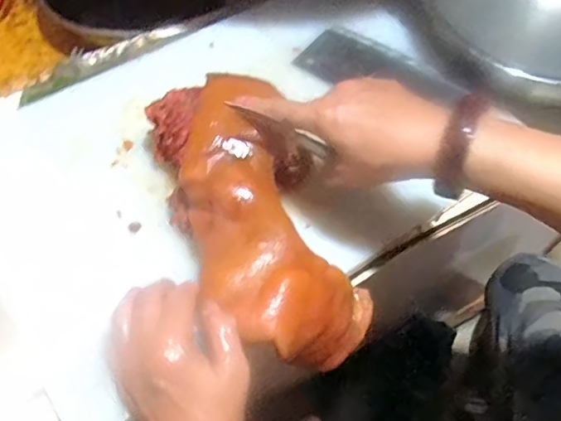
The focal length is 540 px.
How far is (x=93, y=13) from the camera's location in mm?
794

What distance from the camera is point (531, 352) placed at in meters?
0.60

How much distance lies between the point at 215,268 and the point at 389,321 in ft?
2.06

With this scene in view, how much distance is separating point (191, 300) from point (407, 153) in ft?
0.60

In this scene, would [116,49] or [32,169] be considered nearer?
[32,169]

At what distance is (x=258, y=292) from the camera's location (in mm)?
406

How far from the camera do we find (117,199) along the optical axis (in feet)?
1.63

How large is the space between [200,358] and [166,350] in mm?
23

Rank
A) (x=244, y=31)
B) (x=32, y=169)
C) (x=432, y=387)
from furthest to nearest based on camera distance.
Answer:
(x=432, y=387), (x=244, y=31), (x=32, y=169)

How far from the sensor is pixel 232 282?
40.8 cm

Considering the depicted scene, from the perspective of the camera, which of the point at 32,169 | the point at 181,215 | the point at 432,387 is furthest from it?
the point at 432,387

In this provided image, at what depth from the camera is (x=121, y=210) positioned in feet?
1.61

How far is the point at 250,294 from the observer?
1.329 ft

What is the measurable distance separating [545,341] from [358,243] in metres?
0.26

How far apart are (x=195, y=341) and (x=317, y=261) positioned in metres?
0.12

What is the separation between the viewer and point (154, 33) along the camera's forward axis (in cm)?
64.4

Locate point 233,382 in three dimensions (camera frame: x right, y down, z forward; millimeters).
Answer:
(-31, 112, 356)

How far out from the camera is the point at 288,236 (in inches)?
16.71

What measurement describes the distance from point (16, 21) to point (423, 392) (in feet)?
2.86

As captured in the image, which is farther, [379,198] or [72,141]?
[72,141]

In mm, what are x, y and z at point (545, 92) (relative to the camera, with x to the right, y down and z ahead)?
(260, -116, 534)

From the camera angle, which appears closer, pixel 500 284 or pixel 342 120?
pixel 342 120

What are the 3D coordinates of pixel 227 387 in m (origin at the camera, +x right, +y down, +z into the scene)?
(-0.034, 0.115, 0.353)
